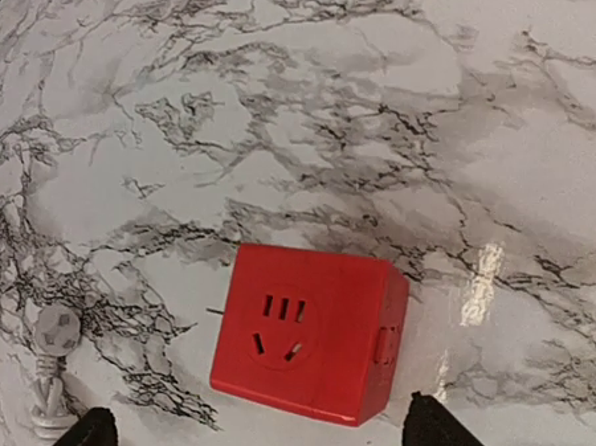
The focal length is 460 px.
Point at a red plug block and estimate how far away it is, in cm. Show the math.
Pixel: (313, 319)
Endpoints: (294, 412), (326, 253)
Apparent span = √((326 − 294)² + (412 − 253)²) = 162 px
Real span ≈ 5.7 cm
Depth = focal length × real span / apparent span = 460 × 5.7 / 162 = 16.2 cm
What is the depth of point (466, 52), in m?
0.218
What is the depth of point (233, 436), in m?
0.212
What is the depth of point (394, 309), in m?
0.165
